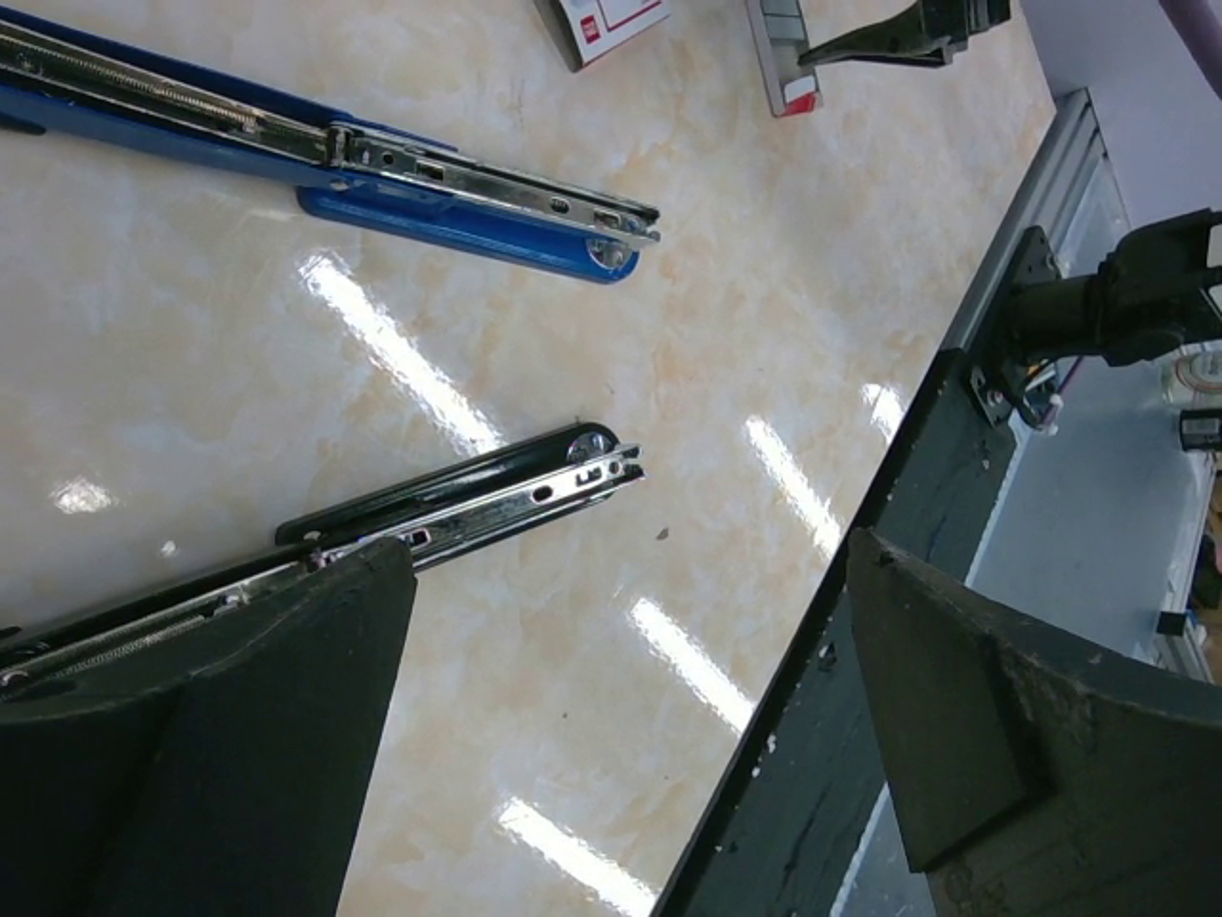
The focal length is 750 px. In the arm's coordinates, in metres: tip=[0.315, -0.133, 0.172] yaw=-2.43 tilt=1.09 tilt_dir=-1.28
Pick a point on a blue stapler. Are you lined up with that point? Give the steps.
Blue stapler: pixel (69, 81)
Where the gripper would land if lowered straight down: (364, 537)
Gap right in the image ~ -0.096 m
Gap up in the image ~ 0.126 m
Image right, in the arm's axes = (cos(yaw), sin(yaw)) = (cos(-2.43), sin(-2.43)) = (-0.757, -0.653)
Image up, in the arm's axes = (-sin(yaw), cos(yaw)) = (0.653, -0.757)
Move = gap right * image right + gap up * image up = -0.096 * (-0.757, -0.653) + 0.126 * (0.653, -0.757) = (0.155, -0.033) m
New position = tip + move = (0.315, -0.133) + (0.155, -0.033) = (0.470, -0.166) m
Distance to move = sqrt(0.155**2 + (-0.033)**2) = 0.158 m
Lined up (within 0.02 m)? 0.158 >= 0.02, so no
